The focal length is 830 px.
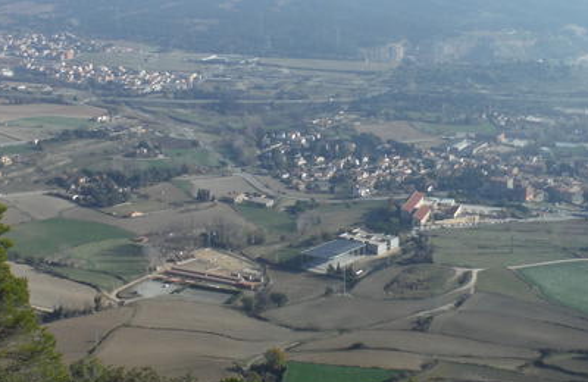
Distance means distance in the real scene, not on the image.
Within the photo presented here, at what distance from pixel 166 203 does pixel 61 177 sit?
9.93 metres

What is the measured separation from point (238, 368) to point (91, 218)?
25803 mm

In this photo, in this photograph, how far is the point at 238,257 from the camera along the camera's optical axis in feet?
182

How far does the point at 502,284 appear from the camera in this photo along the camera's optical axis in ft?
173

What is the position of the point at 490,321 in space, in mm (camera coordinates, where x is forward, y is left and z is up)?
(47181, -10545, -7011)

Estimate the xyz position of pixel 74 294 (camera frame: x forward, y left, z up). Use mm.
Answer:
(45003, 12122, -5742)

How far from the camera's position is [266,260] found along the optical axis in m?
55.3

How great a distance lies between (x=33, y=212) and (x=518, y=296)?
1307 inches

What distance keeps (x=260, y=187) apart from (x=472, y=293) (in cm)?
2670

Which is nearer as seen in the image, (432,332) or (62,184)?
(432,332)

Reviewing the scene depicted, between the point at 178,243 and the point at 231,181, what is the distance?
17615 millimetres

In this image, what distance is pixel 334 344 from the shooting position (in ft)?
142

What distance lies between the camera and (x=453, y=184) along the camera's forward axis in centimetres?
7711

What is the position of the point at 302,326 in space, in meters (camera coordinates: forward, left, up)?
(45.74, -0.36, -7.33)

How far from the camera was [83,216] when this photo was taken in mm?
59878

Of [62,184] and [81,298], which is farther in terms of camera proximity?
[62,184]

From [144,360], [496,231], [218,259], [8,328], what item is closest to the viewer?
[8,328]

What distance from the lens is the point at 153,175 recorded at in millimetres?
71082

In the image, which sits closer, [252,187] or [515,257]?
[515,257]

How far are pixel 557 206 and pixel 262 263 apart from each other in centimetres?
3041

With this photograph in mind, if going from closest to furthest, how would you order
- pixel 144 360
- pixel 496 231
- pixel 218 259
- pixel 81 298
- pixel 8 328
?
pixel 8 328 < pixel 144 360 < pixel 81 298 < pixel 218 259 < pixel 496 231

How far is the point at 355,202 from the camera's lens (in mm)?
71586

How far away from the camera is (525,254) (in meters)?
58.8
